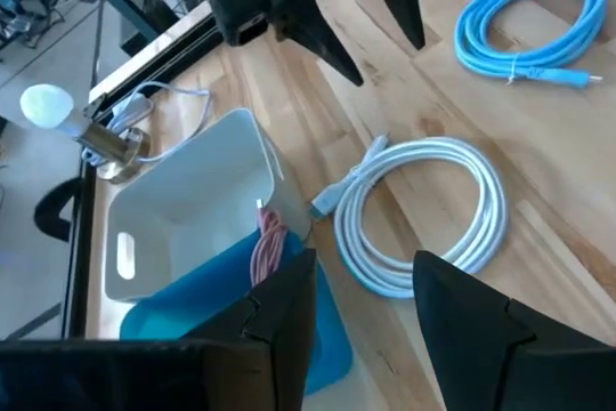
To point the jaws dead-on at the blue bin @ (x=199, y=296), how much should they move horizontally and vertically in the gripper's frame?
140 mm to the left; 139 mm down

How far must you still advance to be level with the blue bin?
199 mm

